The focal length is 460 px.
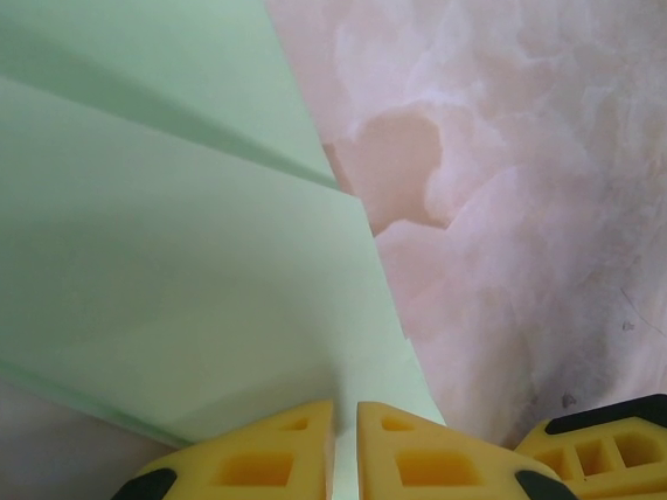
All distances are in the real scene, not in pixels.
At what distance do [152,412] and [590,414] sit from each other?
12.0 centimetres

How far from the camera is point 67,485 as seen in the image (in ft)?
0.22

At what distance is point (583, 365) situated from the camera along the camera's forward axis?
173mm

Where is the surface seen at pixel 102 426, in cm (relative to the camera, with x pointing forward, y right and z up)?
(6.9, -3.5, -2.7)

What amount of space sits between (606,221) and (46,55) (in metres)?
0.18

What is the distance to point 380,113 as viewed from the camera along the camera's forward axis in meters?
0.09

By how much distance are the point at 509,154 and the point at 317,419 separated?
87mm

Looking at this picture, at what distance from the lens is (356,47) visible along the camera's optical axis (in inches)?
3.46

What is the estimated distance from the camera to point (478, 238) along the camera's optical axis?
0.12m

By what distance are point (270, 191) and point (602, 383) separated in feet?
0.58

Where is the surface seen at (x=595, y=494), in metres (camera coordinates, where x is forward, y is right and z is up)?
(0.110, 0.064, -0.060)

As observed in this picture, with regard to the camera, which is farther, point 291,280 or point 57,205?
point 291,280

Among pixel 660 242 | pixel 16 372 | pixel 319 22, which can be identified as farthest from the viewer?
pixel 660 242

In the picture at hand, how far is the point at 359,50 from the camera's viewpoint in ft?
0.29

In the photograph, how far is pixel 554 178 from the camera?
0.14 meters

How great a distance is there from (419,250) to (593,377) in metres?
0.12

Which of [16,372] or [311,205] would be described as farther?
[311,205]

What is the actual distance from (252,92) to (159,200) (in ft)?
0.08

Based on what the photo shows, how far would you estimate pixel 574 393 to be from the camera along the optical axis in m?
0.17

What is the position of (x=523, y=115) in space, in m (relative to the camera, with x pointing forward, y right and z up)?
(0.125, 0.052, 0.037)

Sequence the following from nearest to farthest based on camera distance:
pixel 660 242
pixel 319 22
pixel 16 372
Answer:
pixel 16 372, pixel 319 22, pixel 660 242

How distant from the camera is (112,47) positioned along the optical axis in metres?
0.06

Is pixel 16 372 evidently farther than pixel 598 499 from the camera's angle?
No
